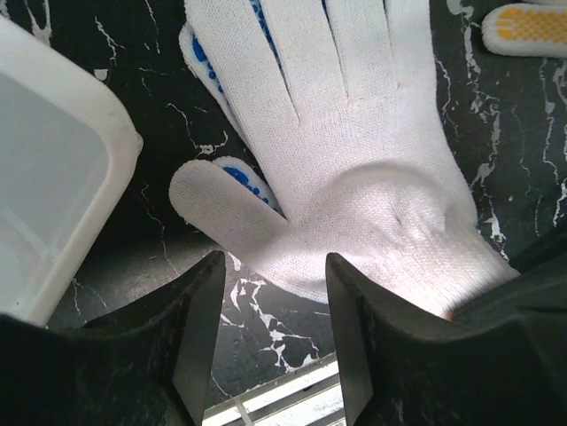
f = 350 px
- closest to cam between the spot at pixel column 202, row 272 and the spot at pixel column 475, row 302?
Options: the spot at pixel column 475, row 302 | the spot at pixel column 202, row 272
- the spot at pixel column 202, row 272
- How far apart, point to point, are the spot at pixel column 325, row 125 and the spot at pixel column 345, row 324?
Options: 1.3 inches | 4.0 inches | 0.7 inches | 2.3 inches
- 4.0 inches
- Roughly how far is the spot at pixel column 104, row 68 from the spot at pixel column 202, row 272 in the actual scene?
Options: 4.3 inches | 2.0 inches
- 4.3 inches
- The spot at pixel column 133, row 28 is less than 3 inches from camera, true?
Options: Yes | No
- No
- Let me know how far beyond the spot at pixel column 104, row 68 the spot at pixel column 505, row 168 sits along the viewing direction.
Options: 1.2 inches | 2.4 inches
- 2.4 inches
- What's the distance to the spot at pixel column 345, row 324 from the camera position?
Options: 4.4 inches | 8.5 inches
- 4.4 inches
- Measure the straight-line distance from the spot at pixel column 475, row 302 to the spot at pixel column 133, row 28.
Options: 8.0 inches | 14.0 inches | 4.6 inches | 2.6 inches
- 8.0 inches
- From the camera, how far is the spot at pixel column 325, row 125?
Options: 6.8 inches | 13.2 inches
- 6.8 inches
